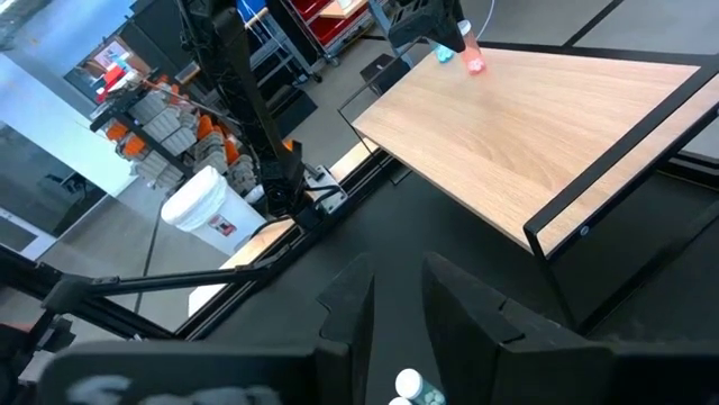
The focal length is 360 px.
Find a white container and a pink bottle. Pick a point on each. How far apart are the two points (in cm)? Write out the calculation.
White container: pixel (206, 209), depth ≈ 230.6 cm
Pink bottle: pixel (473, 57), depth ≈ 45.6 cm
Difference across the image ≈ 115.4 cm
Depth difference = 230.6 - 45.6 = 185.0 cm
Distance = √(difference across the image² + depth difference²) = √(115.4² + 185.0²) = 218.0 cm
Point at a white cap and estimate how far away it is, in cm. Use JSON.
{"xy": [408, 383], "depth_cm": 33.9}
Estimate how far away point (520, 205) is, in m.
0.291
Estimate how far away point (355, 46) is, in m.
4.389
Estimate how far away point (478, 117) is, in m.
0.402
